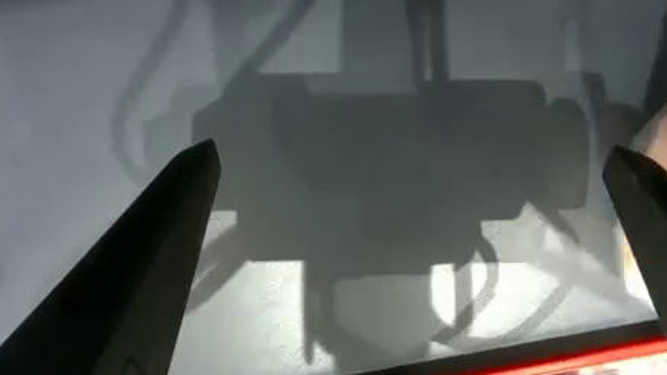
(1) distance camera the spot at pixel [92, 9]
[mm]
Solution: 152 millimetres
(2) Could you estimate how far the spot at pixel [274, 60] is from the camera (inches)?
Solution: 6 inches
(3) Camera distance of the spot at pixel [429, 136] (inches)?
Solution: 6 inches
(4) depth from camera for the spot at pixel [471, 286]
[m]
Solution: 0.16 metres
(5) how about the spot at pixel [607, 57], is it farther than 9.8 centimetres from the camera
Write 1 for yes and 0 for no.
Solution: 1
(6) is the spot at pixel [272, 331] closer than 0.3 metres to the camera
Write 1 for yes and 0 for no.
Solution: 1
